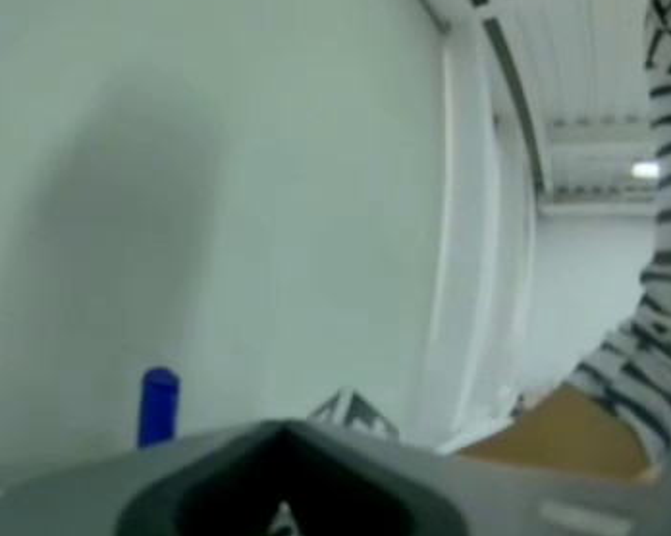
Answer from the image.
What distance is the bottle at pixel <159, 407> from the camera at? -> Around 16.6 cm.
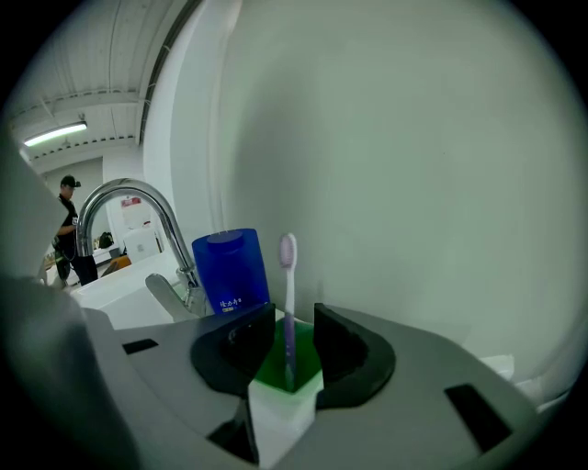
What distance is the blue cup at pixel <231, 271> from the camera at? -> Around 10.1 cm.
